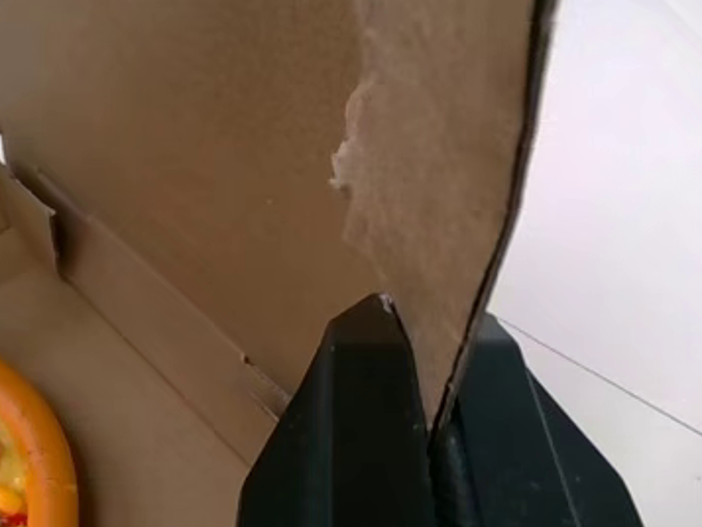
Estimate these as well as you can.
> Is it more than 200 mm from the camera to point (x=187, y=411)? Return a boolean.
True
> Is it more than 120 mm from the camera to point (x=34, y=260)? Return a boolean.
True
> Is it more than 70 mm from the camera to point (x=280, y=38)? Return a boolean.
True
